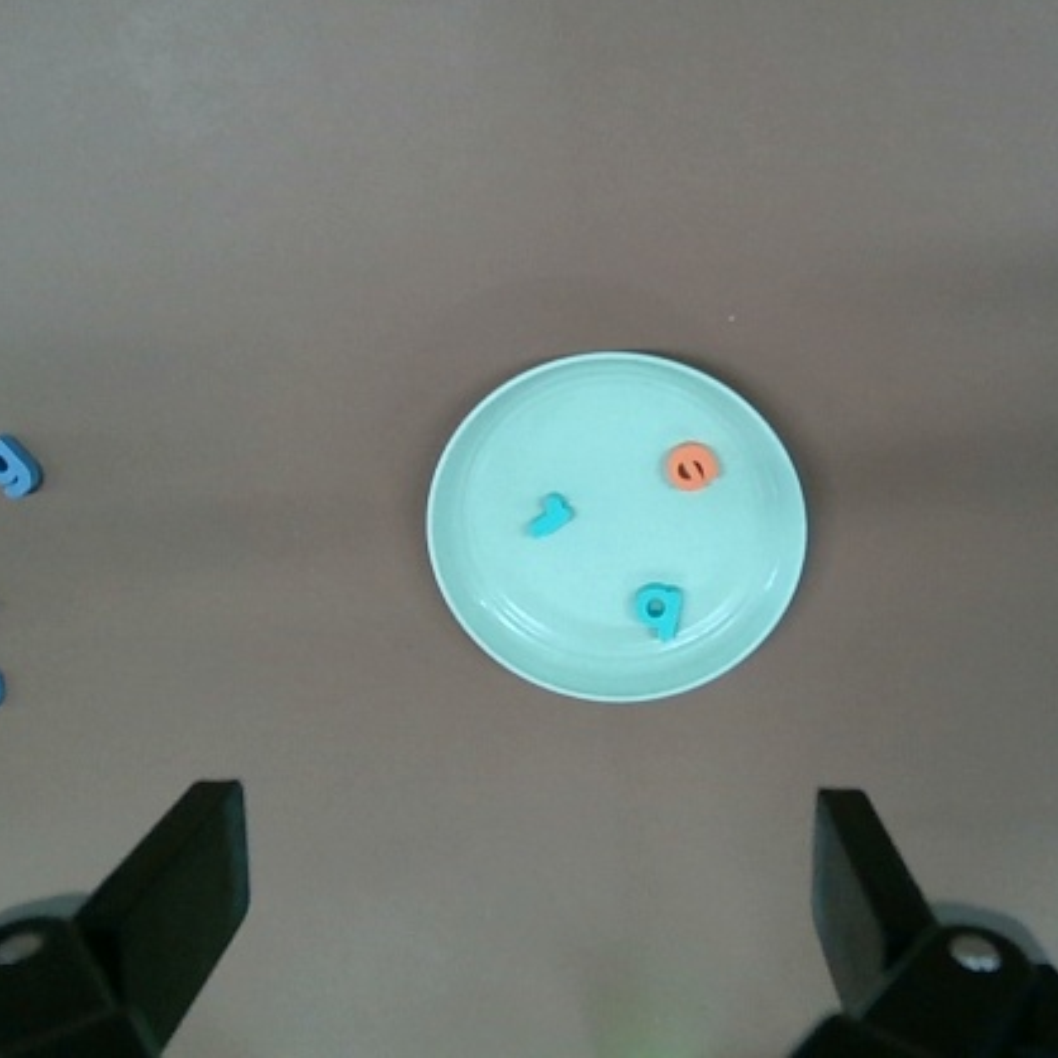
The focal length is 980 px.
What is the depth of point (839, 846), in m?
0.132
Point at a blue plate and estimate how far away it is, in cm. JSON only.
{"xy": [583, 426], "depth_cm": 51.7}
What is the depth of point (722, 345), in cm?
50.2
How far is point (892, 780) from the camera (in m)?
0.580
